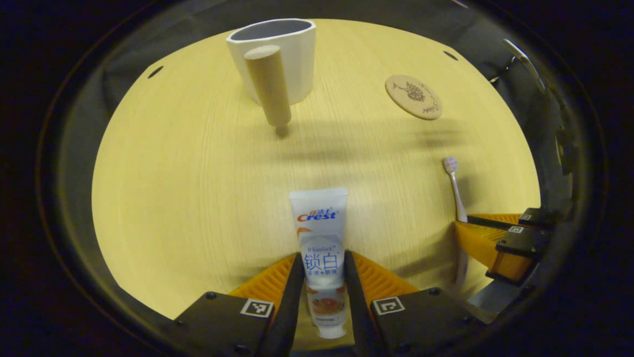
Input: As seen in the photo, which lies farther from the camera: the white plastic toothpaste tube located at <321, 241> or the pale wood-grain table located at <190, 197>?
Output: Probably the pale wood-grain table.
Input: As seen in the photo, which lies farther from the camera: point <266, 92> or the round wooden handle located at <278, 60>?
Output: Probably point <266, 92>.
Input: As seen in the photo, which lies farther from the camera: point <335, 128> or point <356, 74>?
Output: Probably point <356, 74>.
Input: As seen in the photo, which lies farther from the camera: point <187, 213> or point <395, 295>?
Output: Probably point <187, 213>.
Input: As seen in the photo, which lies farther from the camera: point <335, 69> or point <336, 277>?
Output: Probably point <335, 69>.
Input: Measure the pale wood-grain table located at <190, 197> to point <187, 213>, straight line.
Output: The distance is about 20 millimeters.
Input: Distance between the round wooden handle located at <278, 60> and the white plastic toothpaste tube located at <321, 241> please
Output: I get 145 millimeters.
